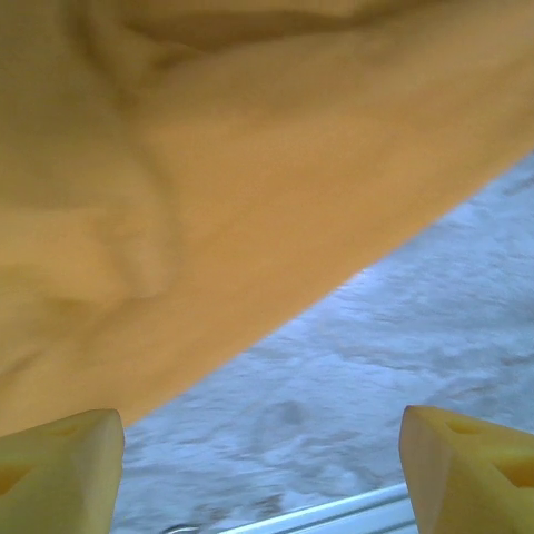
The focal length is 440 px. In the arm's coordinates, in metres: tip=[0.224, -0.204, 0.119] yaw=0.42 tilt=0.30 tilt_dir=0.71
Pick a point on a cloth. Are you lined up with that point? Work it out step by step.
Cloth: at (138, 180)
Going straight down, the gripper lands at: (189, 266)
Offset right in the image ≈ -0.018 m
Offset up in the image ≈ 0.038 m
Image right, in the arm's axes = (cos(yaw), sin(yaw)) = (cos(0.42), sin(0.42)) = (0.913, 0.408)
Image up, in the arm's axes = (-sin(yaw), cos(yaw)) = (-0.408, 0.913)
Move = offset right × image right + offset up × image up = -0.018 × (0.913, 0.408) + 0.038 × (-0.408, 0.913) = (-0.032, 0.027) m
New position = tip + move = (0.224, -0.204) + (-0.032, 0.027) = (0.192, -0.177) m
Length of the move = √((-0.032)² + 0.027²) = 0.042 m
Lined up (within 0.02 m)? 0.042 ≥ 0.02, so no
